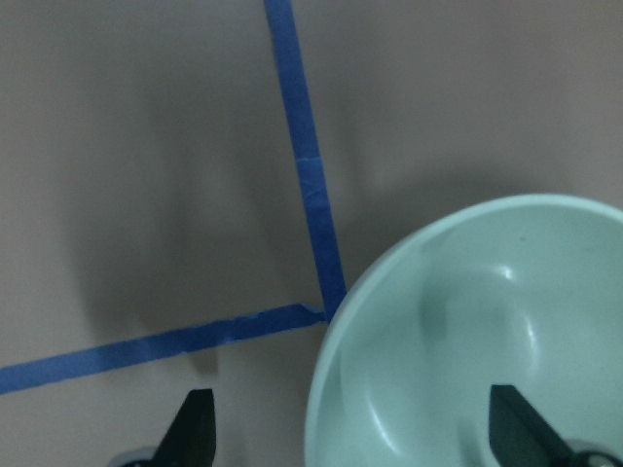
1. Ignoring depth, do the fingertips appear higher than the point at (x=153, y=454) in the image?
Yes.
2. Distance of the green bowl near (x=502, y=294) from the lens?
Roughly 178 mm.
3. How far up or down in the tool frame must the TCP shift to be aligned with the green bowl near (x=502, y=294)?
Up by 32 mm.
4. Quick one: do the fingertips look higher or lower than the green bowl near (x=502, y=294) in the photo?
Lower.
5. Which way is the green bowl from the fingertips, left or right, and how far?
Right by 62 mm.
